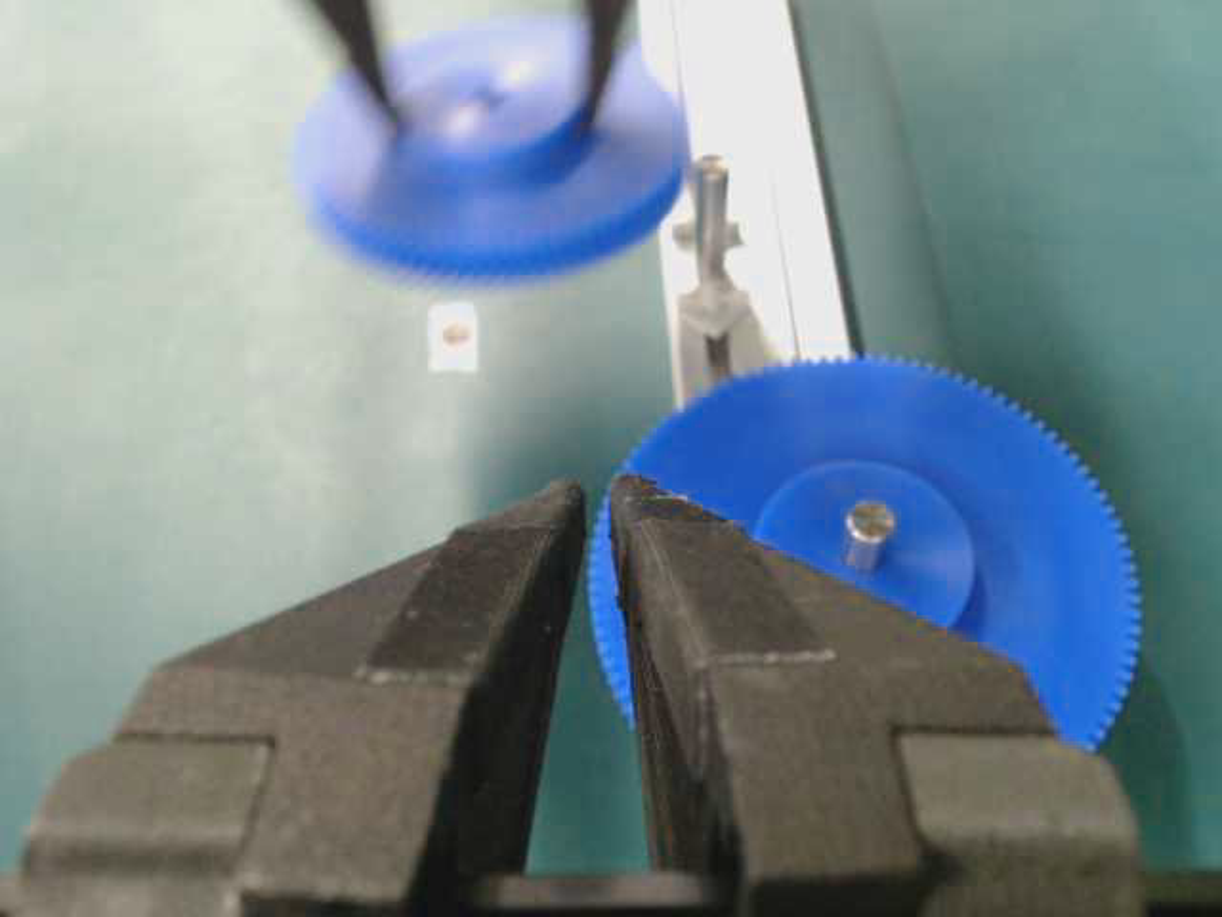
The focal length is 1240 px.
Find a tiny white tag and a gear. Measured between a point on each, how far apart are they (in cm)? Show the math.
Tiny white tag: pixel (451, 319), depth ≈ 47.5 cm
Gear: pixel (1007, 553), depth ≈ 35.1 cm
Offset in the image plane ≈ 19.1 cm
Depth offset = 47.5 − 35.1 = 12.4 cm
Straight-line distance = √(offset in the image plane² + depth offset²) = √(19.1² + 12.4²) = 22.8 cm
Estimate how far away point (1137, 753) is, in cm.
37.2
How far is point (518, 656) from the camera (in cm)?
11.3
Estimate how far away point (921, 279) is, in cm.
46.9
